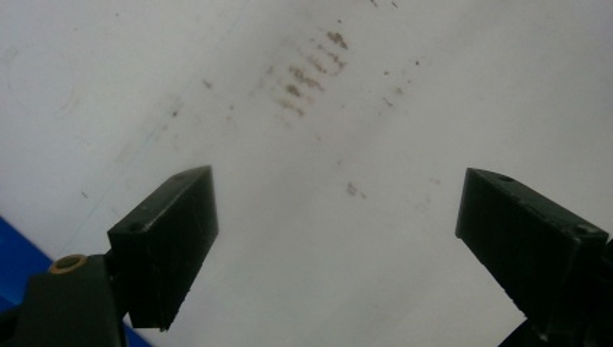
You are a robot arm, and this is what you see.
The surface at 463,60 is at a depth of two hundred eight millimetres.
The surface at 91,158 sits two hundred twenty-nine millimetres from the camera.
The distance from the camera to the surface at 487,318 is two hundred twenty-seven millimetres.
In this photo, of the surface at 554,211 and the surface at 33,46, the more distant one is the surface at 33,46.
